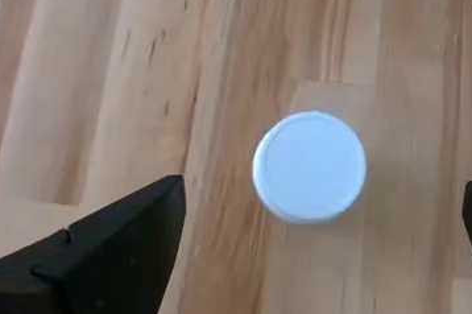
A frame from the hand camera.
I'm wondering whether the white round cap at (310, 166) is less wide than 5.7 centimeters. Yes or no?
Yes

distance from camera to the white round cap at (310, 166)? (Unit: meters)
About 0.138 meters

